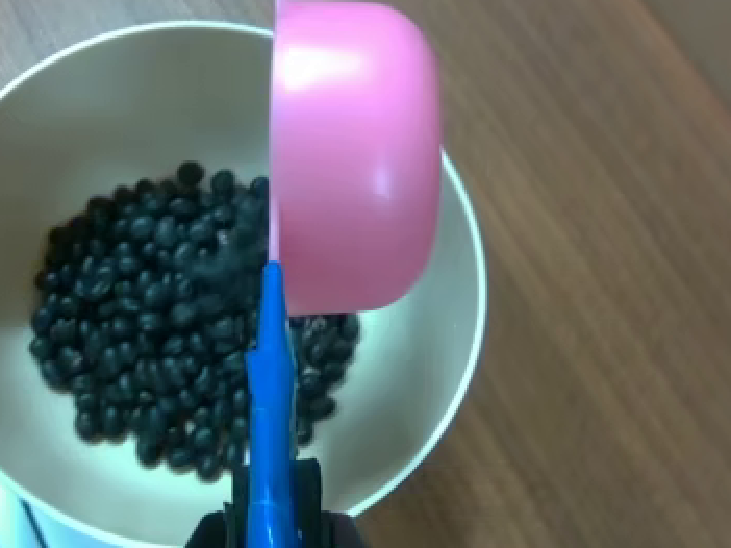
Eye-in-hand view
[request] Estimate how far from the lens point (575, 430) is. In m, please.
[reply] 0.316 m
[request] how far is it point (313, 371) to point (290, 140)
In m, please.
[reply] 0.134 m
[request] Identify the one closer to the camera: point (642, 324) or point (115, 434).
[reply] point (115, 434)
